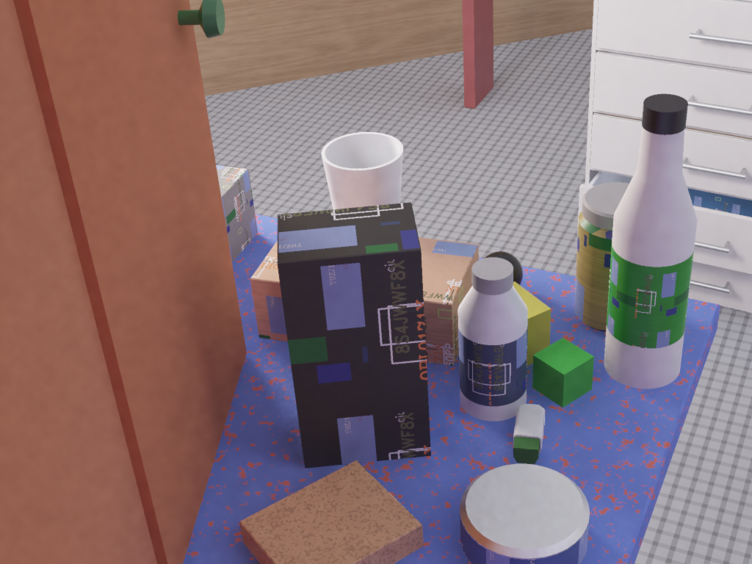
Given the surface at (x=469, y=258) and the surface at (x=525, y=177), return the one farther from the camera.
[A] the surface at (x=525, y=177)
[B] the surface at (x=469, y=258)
[A] the surface at (x=525, y=177)

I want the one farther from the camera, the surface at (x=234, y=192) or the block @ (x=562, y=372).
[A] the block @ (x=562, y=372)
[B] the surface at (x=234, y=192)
[B] the surface at (x=234, y=192)

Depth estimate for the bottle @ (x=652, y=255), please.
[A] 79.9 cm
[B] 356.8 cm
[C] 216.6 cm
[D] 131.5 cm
[A] 79.9 cm

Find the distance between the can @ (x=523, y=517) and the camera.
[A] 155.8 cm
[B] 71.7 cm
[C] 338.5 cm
[B] 71.7 cm

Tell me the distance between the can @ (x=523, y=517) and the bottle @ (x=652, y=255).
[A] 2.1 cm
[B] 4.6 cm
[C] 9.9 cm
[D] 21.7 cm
[D] 21.7 cm

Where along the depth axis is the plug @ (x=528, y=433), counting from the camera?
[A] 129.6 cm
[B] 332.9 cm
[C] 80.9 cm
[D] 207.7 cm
[C] 80.9 cm

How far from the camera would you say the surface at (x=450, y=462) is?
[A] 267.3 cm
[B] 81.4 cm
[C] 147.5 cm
[B] 81.4 cm

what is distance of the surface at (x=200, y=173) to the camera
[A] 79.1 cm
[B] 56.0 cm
[A] 79.1 cm

